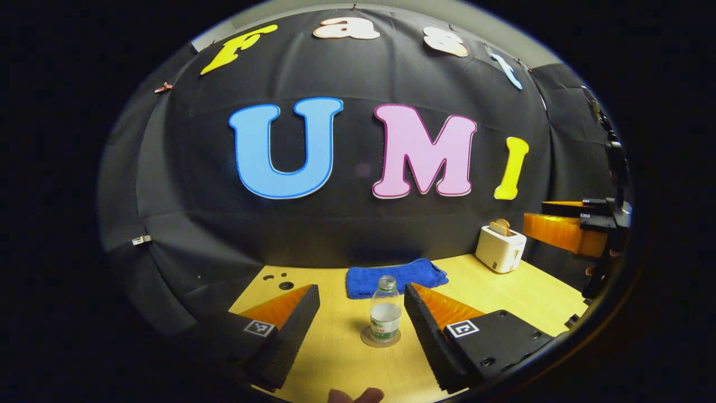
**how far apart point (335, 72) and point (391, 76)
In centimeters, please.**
As the crow flies, point (335, 72) to point (391, 76) is 16.4 cm.

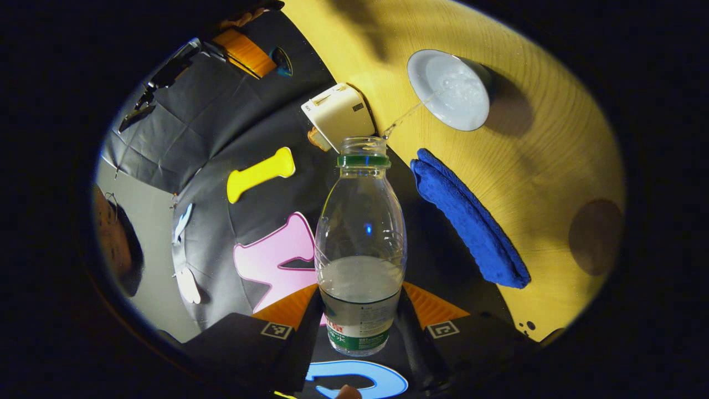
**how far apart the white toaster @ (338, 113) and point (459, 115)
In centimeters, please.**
As the crow flies, the white toaster @ (338, 113) to point (459, 115) is 38.3 cm.

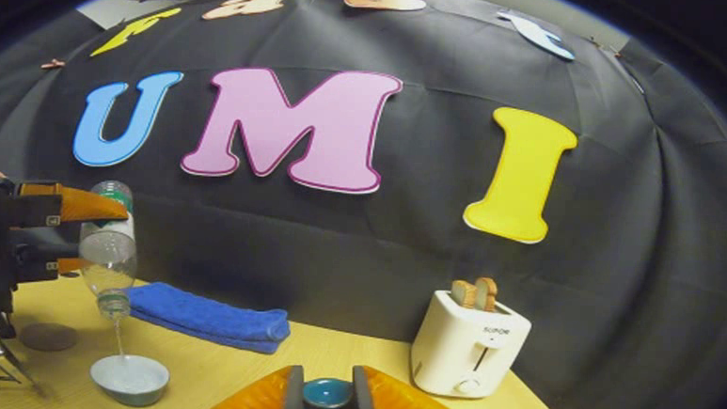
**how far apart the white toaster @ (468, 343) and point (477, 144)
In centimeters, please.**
As the crow flies, the white toaster @ (468, 343) to point (477, 144) is 36.8 cm.

